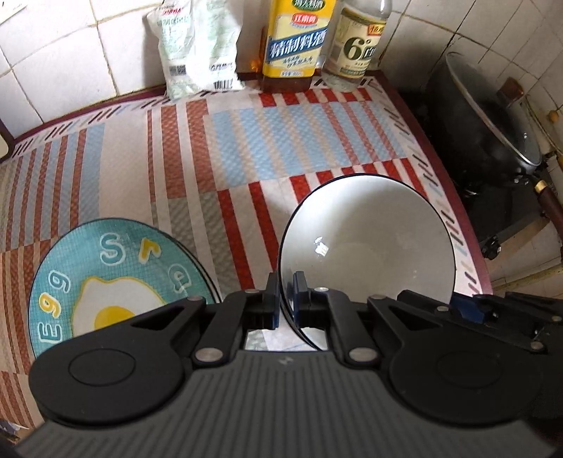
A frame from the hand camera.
**How far does the egg plate @ (106,278) lie from the point of view of this shot (cm)?**
19.9 centimetres

**What's the distance to pixel (484,94) from the camera position (cm)?**
32.4 centimetres

**Pixel (271,201) is it farther from camera than pixel (318,77)?**
Nope

**Estimate the real-world distance between pixel (318,77) and the egg plate @ (106,278). Use cm.**
39.9 centimetres

**What's the distance to pixel (302,186) from the camera position (cm)?**
29.4 centimetres

**How far from the camera would you say pixel (250,198) is (cm)?**
27.7 centimetres

**Would you say pixel (75,159) sits under 13 centimetres away from the camera?**
Nope

**At what distance from the camera does pixel (338,166) appear (cm)?**
31.3 centimetres

